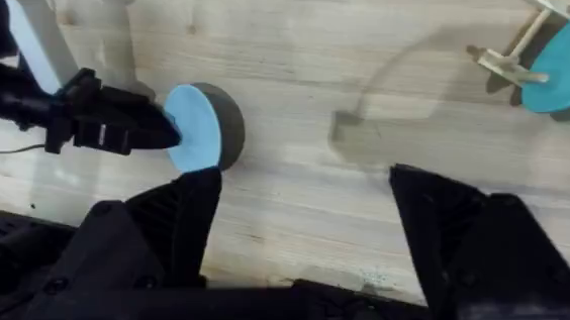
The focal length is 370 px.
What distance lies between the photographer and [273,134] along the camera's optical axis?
1.441 feet

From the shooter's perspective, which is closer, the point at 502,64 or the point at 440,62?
the point at 502,64

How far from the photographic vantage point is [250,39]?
0.421m

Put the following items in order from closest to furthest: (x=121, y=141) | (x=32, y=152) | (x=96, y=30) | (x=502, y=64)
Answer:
(x=502, y=64) → (x=121, y=141) → (x=96, y=30) → (x=32, y=152)

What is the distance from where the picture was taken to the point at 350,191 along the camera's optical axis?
42.7 cm

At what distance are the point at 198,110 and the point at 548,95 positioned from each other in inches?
13.57

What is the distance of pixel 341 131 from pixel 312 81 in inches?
2.56

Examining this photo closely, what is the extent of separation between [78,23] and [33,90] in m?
0.140

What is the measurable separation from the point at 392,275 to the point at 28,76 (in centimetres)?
45.3

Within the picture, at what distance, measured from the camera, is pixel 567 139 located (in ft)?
1.143

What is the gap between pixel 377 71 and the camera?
0.387 meters

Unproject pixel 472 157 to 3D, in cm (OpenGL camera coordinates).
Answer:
(19.7, 0.2, -37.8)

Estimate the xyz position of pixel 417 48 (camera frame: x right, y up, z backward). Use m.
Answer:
(0.136, 0.114, -0.370)

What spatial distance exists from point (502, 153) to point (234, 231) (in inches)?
12.88

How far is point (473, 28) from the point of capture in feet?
1.149

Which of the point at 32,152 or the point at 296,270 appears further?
the point at 32,152

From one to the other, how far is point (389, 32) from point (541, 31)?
0.140 m

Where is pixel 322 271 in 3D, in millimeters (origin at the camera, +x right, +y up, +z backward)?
(48, -138, -462)

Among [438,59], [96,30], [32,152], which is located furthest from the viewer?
[32,152]

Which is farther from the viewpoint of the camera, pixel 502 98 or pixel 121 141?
pixel 121 141

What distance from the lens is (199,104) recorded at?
42.7 centimetres

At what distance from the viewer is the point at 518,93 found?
352 millimetres

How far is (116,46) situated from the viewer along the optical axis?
47.5 cm
